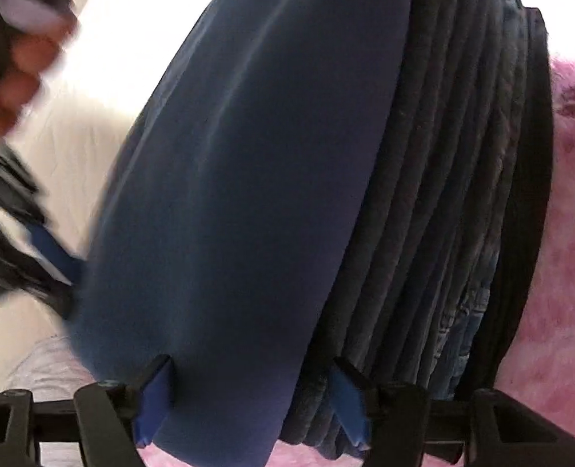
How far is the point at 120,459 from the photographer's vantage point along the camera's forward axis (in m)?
0.065

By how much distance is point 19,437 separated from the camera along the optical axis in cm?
6.5

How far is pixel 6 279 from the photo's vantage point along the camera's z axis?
0.654 ft

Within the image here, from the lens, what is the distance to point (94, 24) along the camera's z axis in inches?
23.52

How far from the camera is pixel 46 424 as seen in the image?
3.20 inches

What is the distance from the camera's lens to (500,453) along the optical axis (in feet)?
0.209

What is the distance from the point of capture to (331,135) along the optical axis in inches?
5.11

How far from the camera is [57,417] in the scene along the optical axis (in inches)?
3.27

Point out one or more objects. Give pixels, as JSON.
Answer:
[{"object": "navy garment", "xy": [258, 138]}]
